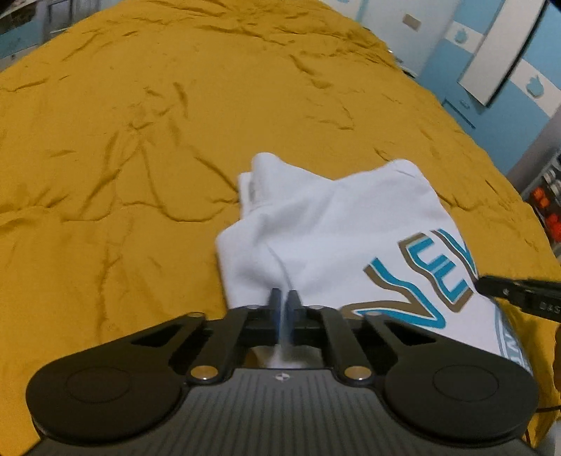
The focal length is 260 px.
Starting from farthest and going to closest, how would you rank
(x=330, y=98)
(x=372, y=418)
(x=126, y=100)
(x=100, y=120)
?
(x=330, y=98) → (x=126, y=100) → (x=100, y=120) → (x=372, y=418)

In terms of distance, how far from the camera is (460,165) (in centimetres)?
44.0

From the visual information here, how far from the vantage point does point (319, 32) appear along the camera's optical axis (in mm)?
904

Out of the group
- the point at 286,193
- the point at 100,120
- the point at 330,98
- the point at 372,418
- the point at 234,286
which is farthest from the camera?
the point at 330,98

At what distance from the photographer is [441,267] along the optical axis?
0.656 feet

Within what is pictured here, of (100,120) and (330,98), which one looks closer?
(100,120)

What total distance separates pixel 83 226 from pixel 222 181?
12.5 cm

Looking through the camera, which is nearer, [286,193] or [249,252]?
[249,252]

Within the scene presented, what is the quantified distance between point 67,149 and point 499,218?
0.661 metres

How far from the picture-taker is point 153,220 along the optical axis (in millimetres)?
178

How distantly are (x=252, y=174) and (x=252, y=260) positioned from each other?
0.308 feet

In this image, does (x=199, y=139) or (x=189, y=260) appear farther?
(x=199, y=139)

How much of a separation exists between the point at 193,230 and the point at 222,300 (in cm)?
5.8

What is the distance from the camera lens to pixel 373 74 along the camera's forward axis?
2.221 ft

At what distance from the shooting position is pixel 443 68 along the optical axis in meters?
1.446

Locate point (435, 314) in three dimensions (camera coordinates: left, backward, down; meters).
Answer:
(-0.116, -0.165, 0.061)

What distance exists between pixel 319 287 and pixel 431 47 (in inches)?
93.56

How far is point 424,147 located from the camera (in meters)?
0.416

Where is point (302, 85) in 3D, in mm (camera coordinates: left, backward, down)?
(-39, -436, -282)

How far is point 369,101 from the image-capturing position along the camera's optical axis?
0.476 metres

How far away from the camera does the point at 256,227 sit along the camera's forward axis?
6.27 inches

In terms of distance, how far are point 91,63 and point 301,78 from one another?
1.431ft

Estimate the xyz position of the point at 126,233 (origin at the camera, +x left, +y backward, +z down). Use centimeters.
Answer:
(11.3, -16.4, 0.0)
